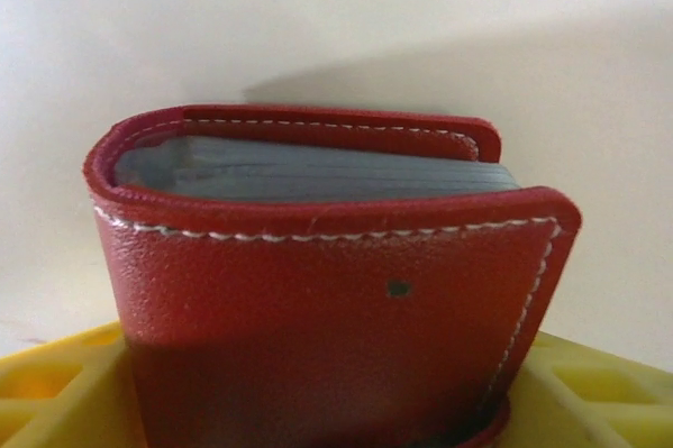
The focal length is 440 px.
The vertical component of the card holder at column 366, row 326's offset from the gripper axis, in the wrist image, is 1.1 inches up.
